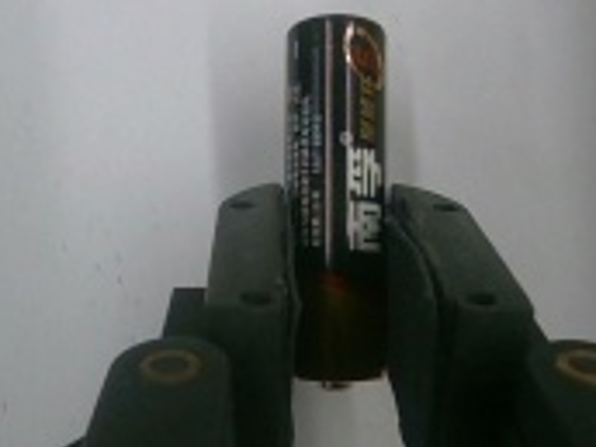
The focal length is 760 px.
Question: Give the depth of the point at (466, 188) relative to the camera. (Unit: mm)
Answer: 128 mm

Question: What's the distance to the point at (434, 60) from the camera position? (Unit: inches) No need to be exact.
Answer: 5 in

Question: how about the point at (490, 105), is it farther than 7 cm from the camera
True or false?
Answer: True

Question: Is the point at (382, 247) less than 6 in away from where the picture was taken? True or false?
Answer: True

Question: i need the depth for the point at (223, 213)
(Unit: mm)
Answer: 98 mm

